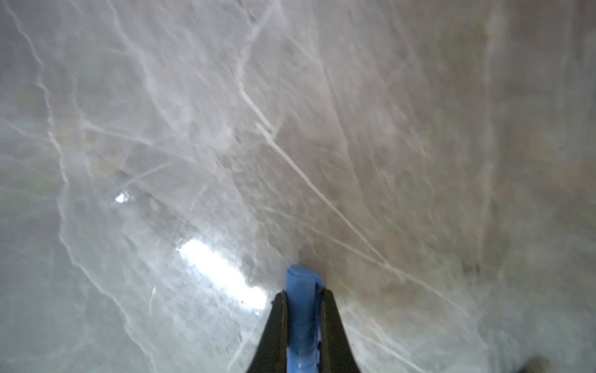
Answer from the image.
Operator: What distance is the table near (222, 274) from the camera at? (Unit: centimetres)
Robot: ~10.0 centimetres
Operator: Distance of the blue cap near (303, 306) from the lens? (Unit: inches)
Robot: ~3.6 inches
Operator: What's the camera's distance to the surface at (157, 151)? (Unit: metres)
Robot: ~0.089 metres
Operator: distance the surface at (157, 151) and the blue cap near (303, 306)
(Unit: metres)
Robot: ~0.088 metres
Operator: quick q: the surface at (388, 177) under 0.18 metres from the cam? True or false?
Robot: True
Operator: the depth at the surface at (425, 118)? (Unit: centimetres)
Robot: ~8.9 centimetres
